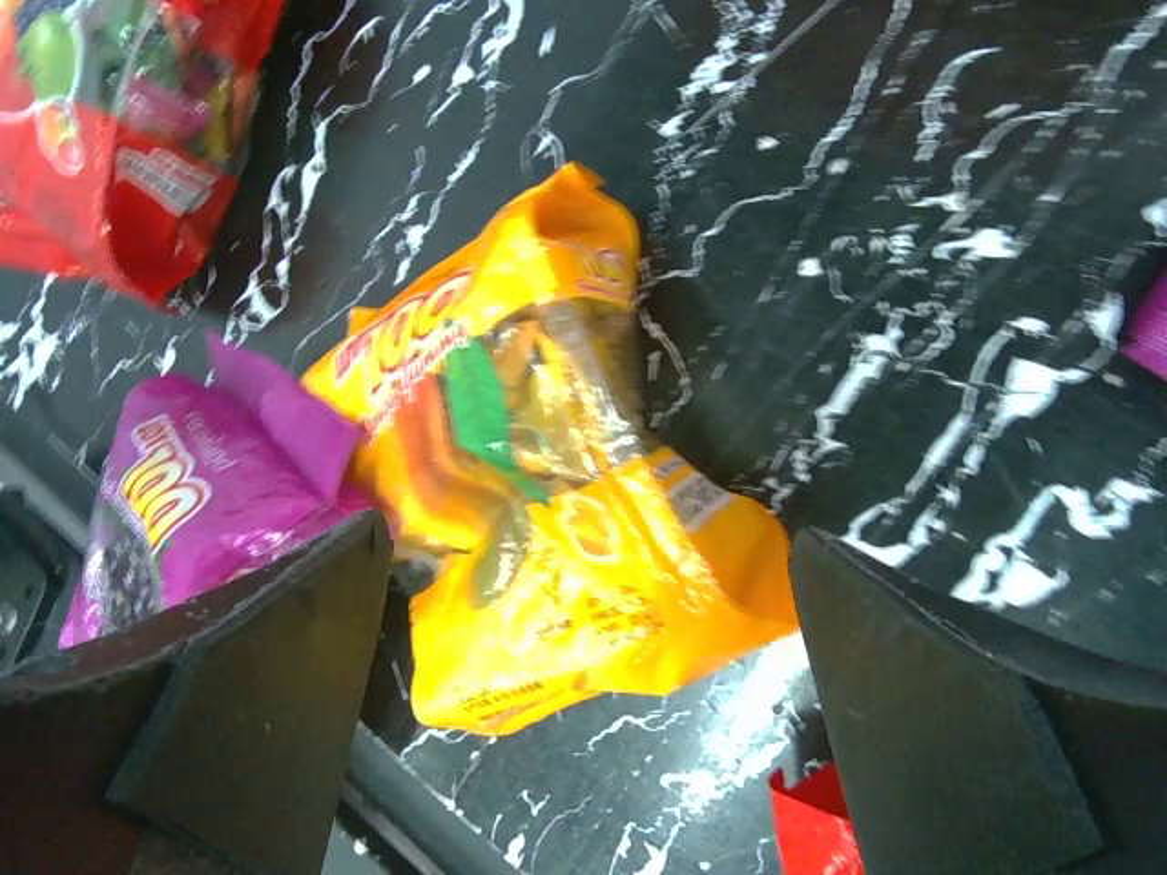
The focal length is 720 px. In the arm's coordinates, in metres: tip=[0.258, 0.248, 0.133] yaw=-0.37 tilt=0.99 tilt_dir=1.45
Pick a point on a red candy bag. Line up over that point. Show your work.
Red candy bag: pixel (128, 95)
Spot straight below the gripper: (622, 532)
Gap right in the image ≈ -0.211 m
Gap up in the image ≈ 0.169 m
Image right, in the arm's axes = (cos(yaw), sin(yaw)) = (cos(-0.37), sin(-0.37)) = (0.932, -0.362)
Image up, in the arm's axes = (-sin(yaw), cos(yaw)) = (0.362, 0.932)
Move = gap right · image right + gap up · image up = -0.211 · (0.932, -0.362) + 0.169 · (0.362, 0.932) = (-0.135, 0.234) m
Target = tip + move = (0.258, 0.248) + (-0.135, 0.234) = (0.123, 0.482) m
Distance to move = √((-0.135)² + 0.234²) = 0.270 m
Already lined up (within 0.02 m)? 0.270 ≥ 0.02, so no
